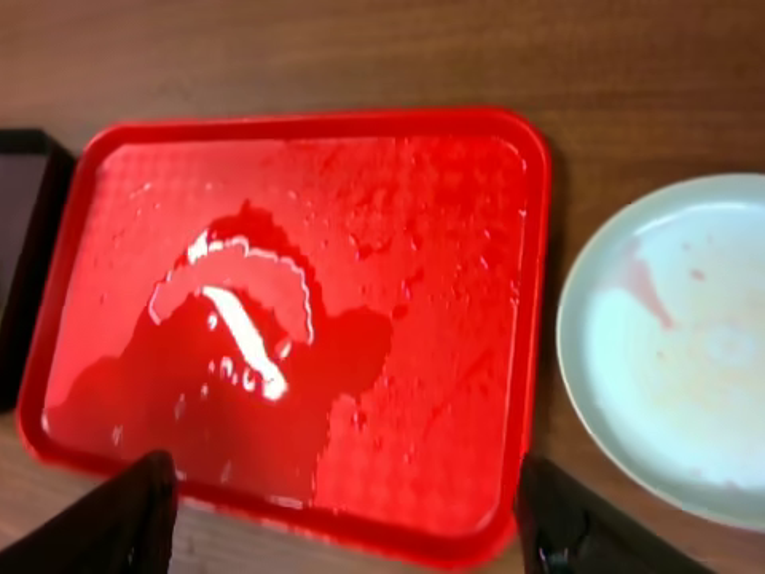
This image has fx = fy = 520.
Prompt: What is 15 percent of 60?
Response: 15 percent of 60 is 9.

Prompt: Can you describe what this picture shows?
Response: A wet red tray sits on a brown wooden surface beside a stained pale plate, with a dark object at the left edge and dark gripper fingers at the bottom.

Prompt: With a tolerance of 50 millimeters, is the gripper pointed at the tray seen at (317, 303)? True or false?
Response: false

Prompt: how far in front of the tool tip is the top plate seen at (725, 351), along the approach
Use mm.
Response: The top plate seen at (725, 351): 175 millimeters.

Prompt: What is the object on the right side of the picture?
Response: It is a round, pale plate with some reddish stains on it.

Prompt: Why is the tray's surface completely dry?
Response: It isn't dry; it's wet.

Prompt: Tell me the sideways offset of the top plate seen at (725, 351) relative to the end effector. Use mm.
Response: Around 211 millimeters to the right.

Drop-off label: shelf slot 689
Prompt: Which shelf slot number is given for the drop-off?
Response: Shelf slot 689.

